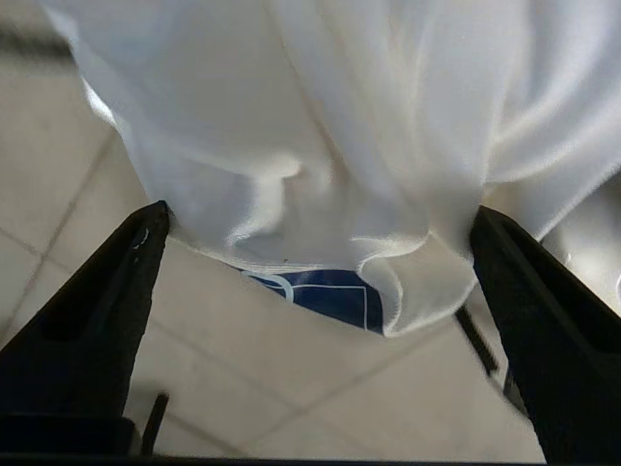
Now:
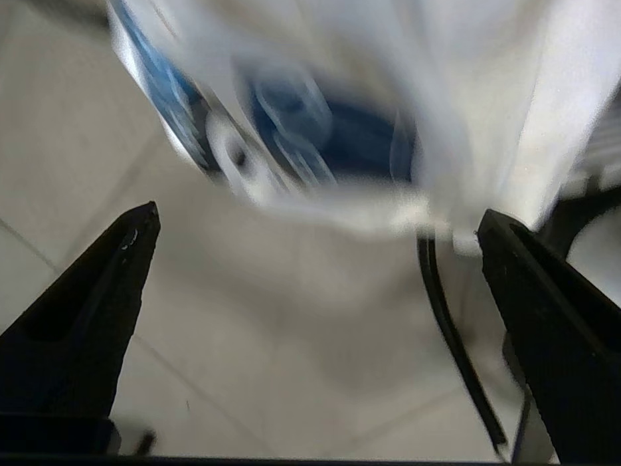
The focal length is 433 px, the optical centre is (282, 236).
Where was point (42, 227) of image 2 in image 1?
[18, 215]
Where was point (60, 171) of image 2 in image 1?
[27, 156]
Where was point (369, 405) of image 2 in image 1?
[367, 345]
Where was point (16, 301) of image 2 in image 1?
[6, 290]
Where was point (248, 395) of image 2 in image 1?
[250, 350]
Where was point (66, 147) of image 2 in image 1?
[28, 131]
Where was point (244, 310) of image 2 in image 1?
[237, 273]
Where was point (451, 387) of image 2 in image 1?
[443, 321]
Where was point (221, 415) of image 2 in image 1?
[227, 370]
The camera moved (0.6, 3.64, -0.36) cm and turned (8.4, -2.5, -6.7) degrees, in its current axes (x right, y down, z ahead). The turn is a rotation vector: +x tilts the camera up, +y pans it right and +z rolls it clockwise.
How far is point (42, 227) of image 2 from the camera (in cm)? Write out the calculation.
In image 1: (18, 215)
Lens distortion: small
Corrected for the turn = (18, 215) rotated by (-8.4, 2.5, 6.7) degrees = (44, 249)
Parallax in y = 249 − 227 = 22 px
Pixels from centre = 249 − 236 = 13 px
Depth = (focal length × move down − pixels from centre × move ahead) / parallax = (433 × 3.64 − 13 × (-0.36)) / 22 = (1576.12 − (-4.68)) / 22 = 1580.8 / 22 = 71.9 cm
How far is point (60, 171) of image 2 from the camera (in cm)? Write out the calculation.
In image 1: (27, 156)
Lens distortion: small
Corrected for the turn = (27, 156) rotated by (-8.4, 2.5, 6.7) degrees = (64, 195)
Parallax in y = 195 − 171 = 24 px
Pixels from centre = 195 − 236 = -41 px
Depth = (focal length × move down − pixels from centre × move ahead) / parallax = (433 × 3.64 − (-41) × (-0.36)) / 24 = (1576.12 − 14.76) / 24 = 1561.36 / 24 = 65.1 cm
